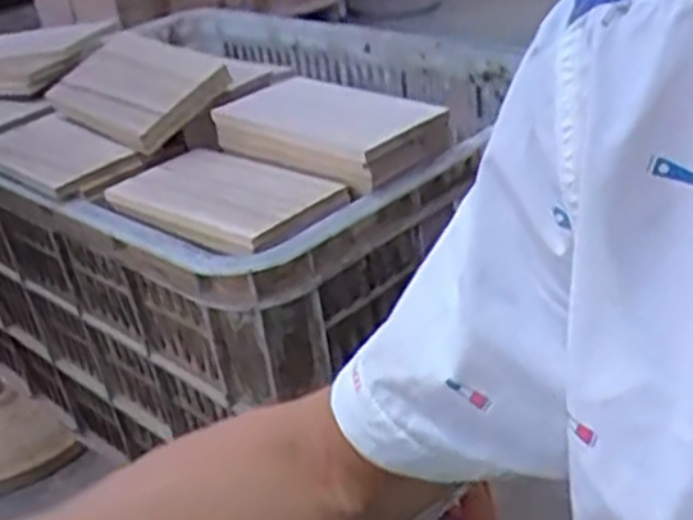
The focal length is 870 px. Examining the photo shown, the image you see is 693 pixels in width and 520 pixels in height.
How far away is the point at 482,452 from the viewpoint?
0.32 m

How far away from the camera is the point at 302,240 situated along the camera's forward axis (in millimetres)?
528

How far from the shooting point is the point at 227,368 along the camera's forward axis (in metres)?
0.57

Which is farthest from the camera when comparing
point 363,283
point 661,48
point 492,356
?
point 363,283

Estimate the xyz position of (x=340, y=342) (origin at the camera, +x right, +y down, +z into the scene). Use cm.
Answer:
(-0.4, 5.6, 58.8)

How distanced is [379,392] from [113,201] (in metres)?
0.34

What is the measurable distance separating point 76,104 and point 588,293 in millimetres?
561

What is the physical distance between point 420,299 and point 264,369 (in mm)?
241

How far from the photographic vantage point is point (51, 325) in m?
0.79

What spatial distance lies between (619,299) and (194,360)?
41.7cm

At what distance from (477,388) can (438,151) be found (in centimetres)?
33.2

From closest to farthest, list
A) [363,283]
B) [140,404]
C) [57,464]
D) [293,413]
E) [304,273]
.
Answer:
1. [293,413]
2. [304,273]
3. [363,283]
4. [140,404]
5. [57,464]

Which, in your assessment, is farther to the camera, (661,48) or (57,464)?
(57,464)

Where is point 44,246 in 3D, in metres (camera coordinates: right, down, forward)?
(-0.252, -0.011, 0.733)

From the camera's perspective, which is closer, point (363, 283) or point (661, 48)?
point (661, 48)

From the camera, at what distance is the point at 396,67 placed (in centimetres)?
89.9

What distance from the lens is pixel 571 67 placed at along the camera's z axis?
0.897 ft

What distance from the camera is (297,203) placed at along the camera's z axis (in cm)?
55.0

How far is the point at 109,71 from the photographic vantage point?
0.73 meters

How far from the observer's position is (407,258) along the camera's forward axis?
62.2cm

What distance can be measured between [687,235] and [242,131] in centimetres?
43.8

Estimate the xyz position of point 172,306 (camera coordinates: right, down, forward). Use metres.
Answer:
(-0.121, 0.032, 0.609)

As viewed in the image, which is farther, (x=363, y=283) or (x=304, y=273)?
(x=363, y=283)
